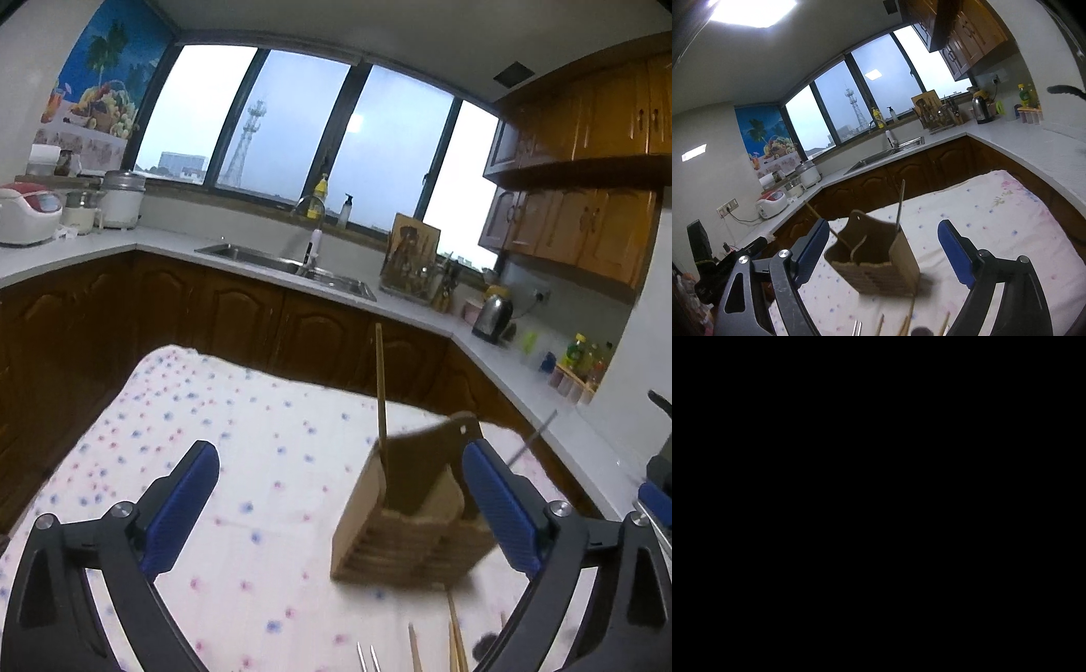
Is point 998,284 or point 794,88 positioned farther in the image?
point 794,88

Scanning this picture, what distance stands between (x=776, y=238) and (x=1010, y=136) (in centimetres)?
156.4

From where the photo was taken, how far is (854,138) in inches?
77.61

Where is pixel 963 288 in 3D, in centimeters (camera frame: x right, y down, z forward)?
(14.7, 20.2, 20.8)

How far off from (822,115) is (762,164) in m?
1.076

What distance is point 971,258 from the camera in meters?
0.070

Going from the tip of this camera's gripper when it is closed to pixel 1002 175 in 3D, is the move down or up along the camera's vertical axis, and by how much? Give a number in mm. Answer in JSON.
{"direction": "up", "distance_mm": 41}

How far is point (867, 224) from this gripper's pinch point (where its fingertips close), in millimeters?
160

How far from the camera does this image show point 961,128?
1.249 metres

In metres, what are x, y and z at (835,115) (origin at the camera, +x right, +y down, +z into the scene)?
(-0.636, -0.846, 2.019)

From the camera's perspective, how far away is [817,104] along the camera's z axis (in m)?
1.988

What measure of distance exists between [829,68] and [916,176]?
1.853 meters

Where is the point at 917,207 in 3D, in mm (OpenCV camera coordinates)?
(121, 104, 527)

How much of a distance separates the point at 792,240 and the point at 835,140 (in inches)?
58.71

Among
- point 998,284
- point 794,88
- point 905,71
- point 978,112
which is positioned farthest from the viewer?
point 794,88

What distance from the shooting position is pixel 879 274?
0.234 metres

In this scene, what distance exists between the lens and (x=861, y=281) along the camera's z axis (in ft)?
0.864

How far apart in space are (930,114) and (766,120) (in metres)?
2.183

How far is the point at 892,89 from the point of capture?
5.753 ft

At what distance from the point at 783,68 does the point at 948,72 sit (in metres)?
1.983

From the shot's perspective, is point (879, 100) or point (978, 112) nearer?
point (978, 112)

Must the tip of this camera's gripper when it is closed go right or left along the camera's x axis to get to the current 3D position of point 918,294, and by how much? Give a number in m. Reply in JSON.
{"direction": "right", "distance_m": 0.069}

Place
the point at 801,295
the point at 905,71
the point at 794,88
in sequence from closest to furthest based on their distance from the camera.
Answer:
the point at 801,295 < the point at 905,71 < the point at 794,88

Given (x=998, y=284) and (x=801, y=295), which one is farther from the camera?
(x=801, y=295)

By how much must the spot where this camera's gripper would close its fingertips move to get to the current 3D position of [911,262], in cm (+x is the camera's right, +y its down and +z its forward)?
(5.4, 12.4, 13.3)

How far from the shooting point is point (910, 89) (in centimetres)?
171.3

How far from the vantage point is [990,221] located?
31.5cm
